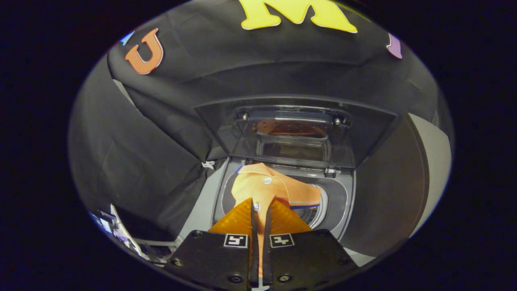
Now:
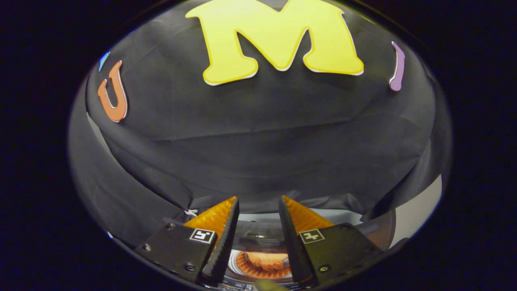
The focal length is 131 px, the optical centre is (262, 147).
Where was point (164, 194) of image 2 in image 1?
[183, 143]
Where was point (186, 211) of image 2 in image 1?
[203, 164]
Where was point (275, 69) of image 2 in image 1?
[292, 23]
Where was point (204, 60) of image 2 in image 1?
[241, 16]
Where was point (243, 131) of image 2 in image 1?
[269, 63]
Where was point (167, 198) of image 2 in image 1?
[186, 147]
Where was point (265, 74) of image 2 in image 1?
[286, 25]
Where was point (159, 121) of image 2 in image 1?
[194, 61]
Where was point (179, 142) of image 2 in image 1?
[210, 77]
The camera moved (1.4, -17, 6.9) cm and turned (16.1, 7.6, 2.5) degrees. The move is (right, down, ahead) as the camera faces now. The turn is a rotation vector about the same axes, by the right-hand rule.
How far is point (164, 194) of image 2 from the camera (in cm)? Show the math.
Same point in image 1: (183, 143)
Lens distortion: too large to triangulate
Estimated depth ≈ 67.5 cm
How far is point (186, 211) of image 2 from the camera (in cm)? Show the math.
Same point in image 1: (203, 164)
Lens distortion: too large to triangulate
Estimated depth ≈ 89.3 cm
